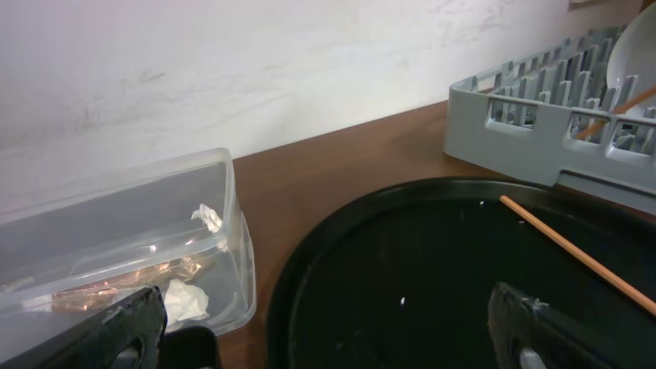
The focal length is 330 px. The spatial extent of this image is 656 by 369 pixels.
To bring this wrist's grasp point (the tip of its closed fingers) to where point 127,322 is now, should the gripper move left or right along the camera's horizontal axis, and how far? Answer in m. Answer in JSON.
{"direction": "left", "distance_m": 0.047}

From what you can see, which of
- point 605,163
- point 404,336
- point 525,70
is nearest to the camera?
point 404,336

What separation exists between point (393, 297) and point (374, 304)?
0.73 inches

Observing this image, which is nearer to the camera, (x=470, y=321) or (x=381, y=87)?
(x=470, y=321)

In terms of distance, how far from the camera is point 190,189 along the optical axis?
39.6 centimetres

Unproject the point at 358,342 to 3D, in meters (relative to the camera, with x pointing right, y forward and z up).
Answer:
(0.024, 0.269, -0.128)

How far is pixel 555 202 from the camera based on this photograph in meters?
0.366

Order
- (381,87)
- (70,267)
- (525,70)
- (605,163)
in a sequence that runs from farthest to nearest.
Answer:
(381,87), (525,70), (70,267), (605,163)

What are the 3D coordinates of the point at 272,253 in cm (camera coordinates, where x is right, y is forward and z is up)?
(-6.5, 38.1, -7.8)

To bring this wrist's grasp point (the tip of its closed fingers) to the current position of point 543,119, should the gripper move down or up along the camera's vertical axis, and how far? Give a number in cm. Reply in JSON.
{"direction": "up", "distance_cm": 11.2}

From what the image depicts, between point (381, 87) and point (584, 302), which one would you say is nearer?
point (584, 302)

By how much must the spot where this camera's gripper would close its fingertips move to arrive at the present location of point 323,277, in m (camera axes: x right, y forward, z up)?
(-0.005, 0.238, -0.058)

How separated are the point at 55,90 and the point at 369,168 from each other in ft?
1.563

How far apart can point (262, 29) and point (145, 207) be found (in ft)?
1.104

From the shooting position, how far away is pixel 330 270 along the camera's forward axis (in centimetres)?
34.2

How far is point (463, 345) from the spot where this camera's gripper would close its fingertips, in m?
0.211

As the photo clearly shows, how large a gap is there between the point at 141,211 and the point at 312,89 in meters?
0.357

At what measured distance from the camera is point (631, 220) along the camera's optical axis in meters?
0.311

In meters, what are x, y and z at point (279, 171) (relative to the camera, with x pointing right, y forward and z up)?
(-0.082, 0.551, 0.023)

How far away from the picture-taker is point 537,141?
1.310 ft

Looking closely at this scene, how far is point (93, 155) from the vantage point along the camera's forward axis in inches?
21.06

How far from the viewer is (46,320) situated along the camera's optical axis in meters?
0.316

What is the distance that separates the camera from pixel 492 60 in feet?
2.407

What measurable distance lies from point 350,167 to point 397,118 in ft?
0.688

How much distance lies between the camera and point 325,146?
0.613 meters

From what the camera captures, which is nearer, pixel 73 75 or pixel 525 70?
pixel 73 75

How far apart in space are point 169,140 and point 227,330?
38.7 centimetres
